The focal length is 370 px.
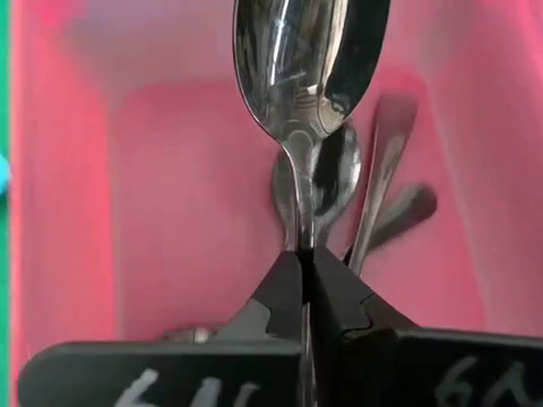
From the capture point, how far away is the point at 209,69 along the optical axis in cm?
18.2

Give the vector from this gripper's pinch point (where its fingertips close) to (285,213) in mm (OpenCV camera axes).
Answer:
(0, -15, 63)

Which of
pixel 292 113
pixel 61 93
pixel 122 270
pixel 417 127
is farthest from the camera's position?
pixel 417 127

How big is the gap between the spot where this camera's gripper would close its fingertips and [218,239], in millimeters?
69

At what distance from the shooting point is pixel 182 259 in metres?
0.17

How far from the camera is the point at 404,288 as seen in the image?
0.574 feet

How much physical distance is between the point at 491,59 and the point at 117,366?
192 mm

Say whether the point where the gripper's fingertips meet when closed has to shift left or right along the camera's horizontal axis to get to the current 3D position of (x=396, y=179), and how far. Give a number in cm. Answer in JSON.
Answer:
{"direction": "right", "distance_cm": 5.7}

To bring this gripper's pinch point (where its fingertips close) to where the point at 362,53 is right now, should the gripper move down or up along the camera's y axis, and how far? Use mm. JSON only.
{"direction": "up", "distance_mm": 62}

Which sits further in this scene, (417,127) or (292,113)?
(417,127)

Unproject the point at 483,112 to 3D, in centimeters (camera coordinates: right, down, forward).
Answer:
(9.9, -4.2, 17.3)

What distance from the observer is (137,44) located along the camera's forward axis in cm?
15.9

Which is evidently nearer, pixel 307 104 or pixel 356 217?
pixel 307 104

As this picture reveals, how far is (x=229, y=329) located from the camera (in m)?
0.06

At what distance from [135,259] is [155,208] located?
0.083 ft

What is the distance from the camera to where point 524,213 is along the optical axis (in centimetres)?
15.8

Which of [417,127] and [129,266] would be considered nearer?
[129,266]

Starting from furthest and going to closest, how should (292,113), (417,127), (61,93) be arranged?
1. (417,127)
2. (61,93)
3. (292,113)

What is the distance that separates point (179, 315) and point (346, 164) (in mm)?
105

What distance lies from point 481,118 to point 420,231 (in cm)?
6.0

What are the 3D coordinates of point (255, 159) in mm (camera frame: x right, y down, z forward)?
(-8, -22, 183)

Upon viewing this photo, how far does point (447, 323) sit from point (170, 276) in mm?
131

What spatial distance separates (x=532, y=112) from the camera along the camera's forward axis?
15.1 cm

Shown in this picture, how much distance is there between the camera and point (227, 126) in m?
0.18

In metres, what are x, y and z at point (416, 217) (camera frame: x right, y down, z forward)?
(0.071, 0.007, 0.182)

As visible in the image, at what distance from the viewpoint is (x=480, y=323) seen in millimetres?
174

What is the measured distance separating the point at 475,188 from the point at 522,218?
2.7 centimetres
